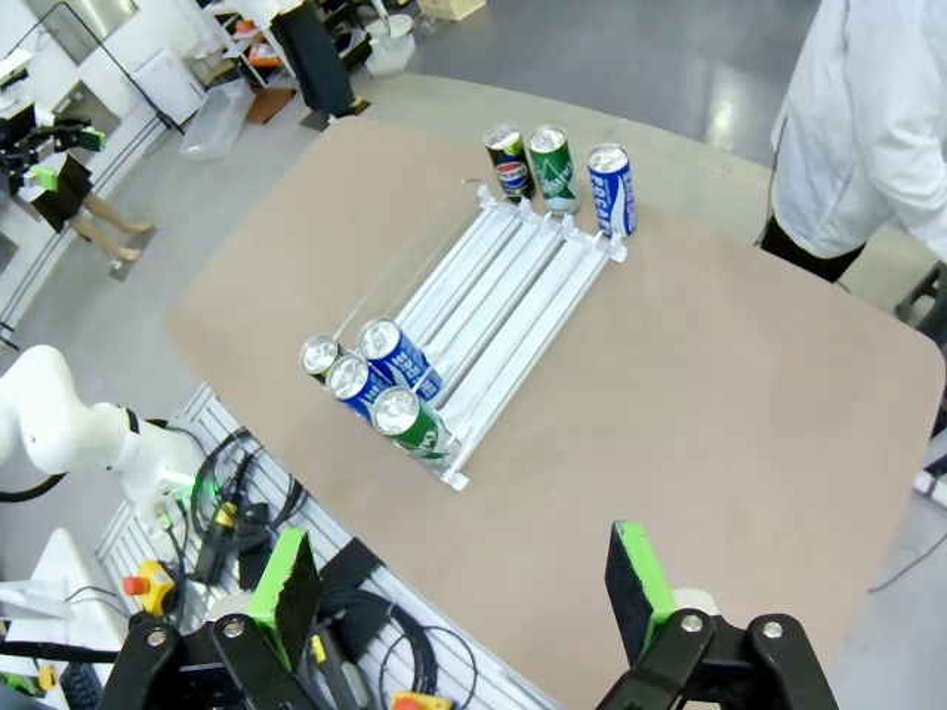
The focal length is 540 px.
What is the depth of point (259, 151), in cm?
277.0
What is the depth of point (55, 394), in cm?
62.1
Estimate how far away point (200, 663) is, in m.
0.089
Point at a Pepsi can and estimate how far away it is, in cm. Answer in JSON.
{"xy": [352, 380], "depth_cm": 56.4}
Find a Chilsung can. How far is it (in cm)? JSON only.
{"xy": [610, 169], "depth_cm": 60.0}
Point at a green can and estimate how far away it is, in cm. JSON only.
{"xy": [551, 154], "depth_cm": 64.5}
